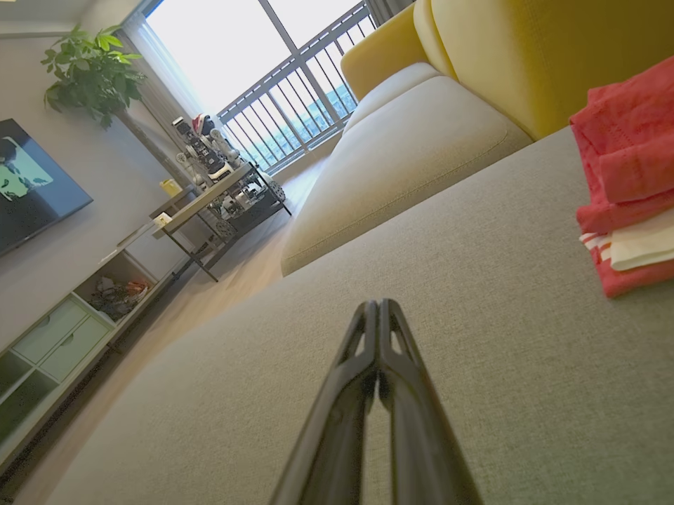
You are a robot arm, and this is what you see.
- From the camera, how far is the low cabinet at 29,365? (Unit: metres)
- Estimated at 1.82 meters.
- From the camera, how far is the shelf at 196,207? (Unit: metres)
- Estimated at 2.25 meters.
- From the camera, how far is the spot at 27,155? (Unit: metres)
- Estimated at 2.57 meters.
- From the camera, how far is the spot at 94,311? (Unit: metres)
- Estimated at 2.19 meters.
- From the camera, how far is the spot at 340,236? (Unit: metres)
- Estimated at 0.70 meters.
